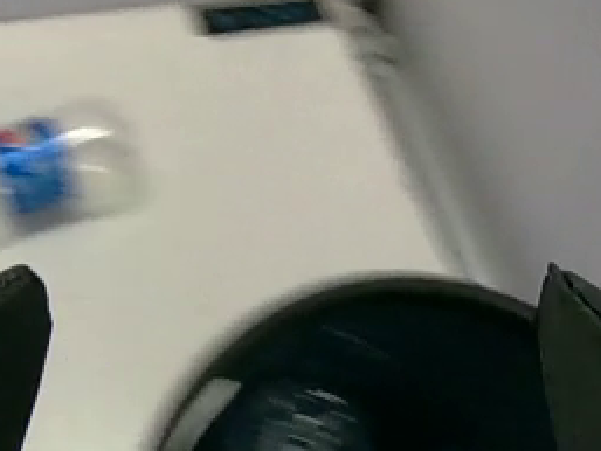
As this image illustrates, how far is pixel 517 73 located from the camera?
60.4cm

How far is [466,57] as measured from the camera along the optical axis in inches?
26.08

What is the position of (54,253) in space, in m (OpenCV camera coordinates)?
(-0.155, 0.018, 0.588)

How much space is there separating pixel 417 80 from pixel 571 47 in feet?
0.680

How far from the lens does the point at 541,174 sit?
0.601 metres

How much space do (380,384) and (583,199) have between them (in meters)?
0.267

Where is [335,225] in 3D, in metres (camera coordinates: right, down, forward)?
(0.025, 0.000, 0.634)

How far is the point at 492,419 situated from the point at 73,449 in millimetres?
273

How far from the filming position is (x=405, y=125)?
71.7cm

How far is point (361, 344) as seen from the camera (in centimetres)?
33.6

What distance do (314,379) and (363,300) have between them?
39 mm

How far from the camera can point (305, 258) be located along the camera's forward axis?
617 mm

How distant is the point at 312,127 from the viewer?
0.675 metres

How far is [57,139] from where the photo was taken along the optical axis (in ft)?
1.846

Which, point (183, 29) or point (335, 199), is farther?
point (183, 29)

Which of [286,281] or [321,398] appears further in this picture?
[286,281]

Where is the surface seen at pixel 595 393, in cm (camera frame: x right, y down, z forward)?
(3.8, 2.2, 11.8)

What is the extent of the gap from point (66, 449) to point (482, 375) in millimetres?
281

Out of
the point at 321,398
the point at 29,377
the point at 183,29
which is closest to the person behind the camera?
the point at 29,377

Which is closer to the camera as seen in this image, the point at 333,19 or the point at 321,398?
the point at 321,398

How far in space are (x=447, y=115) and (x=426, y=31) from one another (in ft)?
0.229

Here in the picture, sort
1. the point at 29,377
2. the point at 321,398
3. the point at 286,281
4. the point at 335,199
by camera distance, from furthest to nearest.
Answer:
the point at 335,199
the point at 286,281
the point at 321,398
the point at 29,377

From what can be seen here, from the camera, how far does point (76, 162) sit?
570mm
